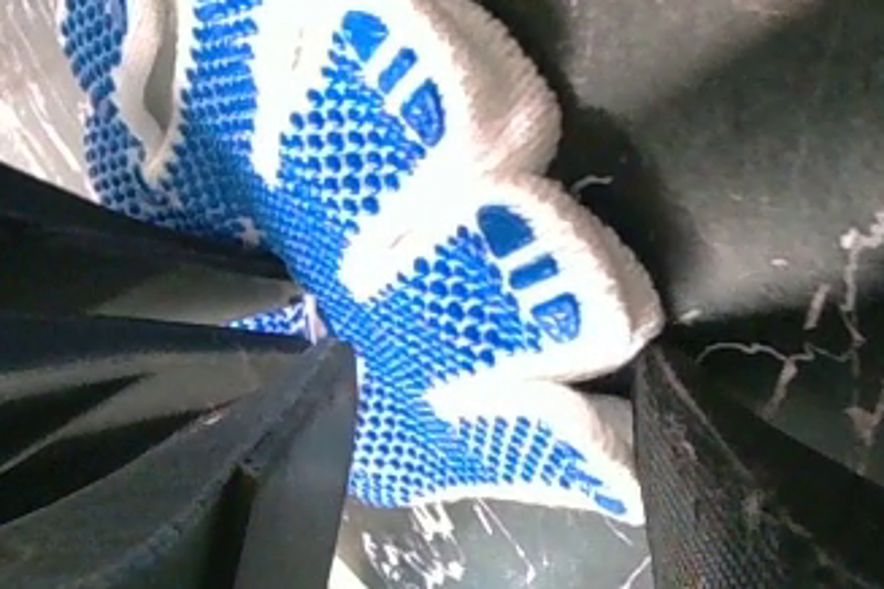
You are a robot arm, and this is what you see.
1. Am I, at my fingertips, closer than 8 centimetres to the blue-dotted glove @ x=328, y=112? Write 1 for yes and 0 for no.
1
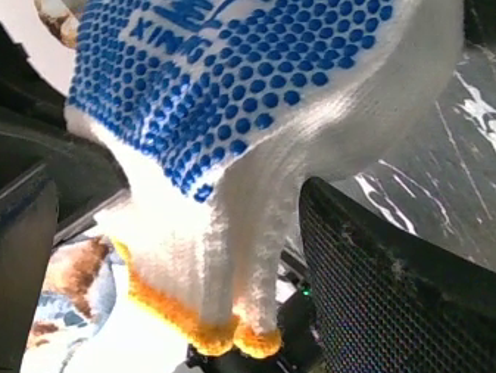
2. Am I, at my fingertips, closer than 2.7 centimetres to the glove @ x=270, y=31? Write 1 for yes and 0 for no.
0
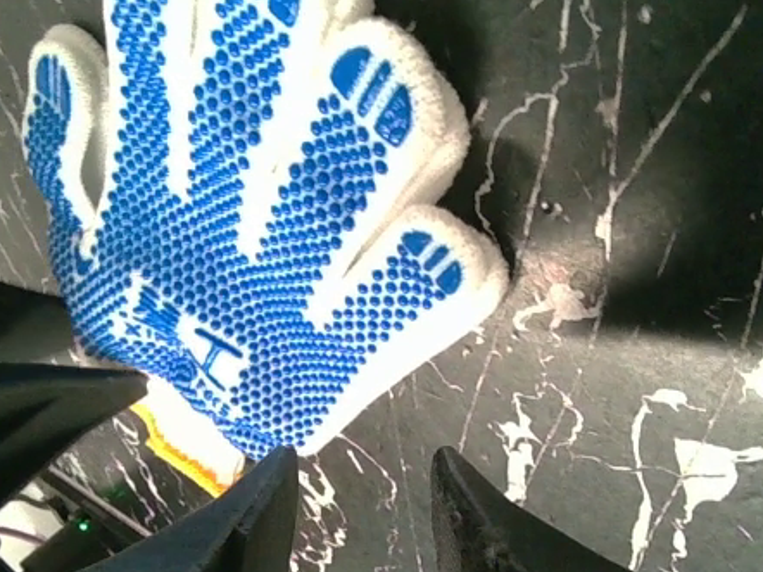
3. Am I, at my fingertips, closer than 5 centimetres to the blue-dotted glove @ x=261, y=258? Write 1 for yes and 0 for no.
0
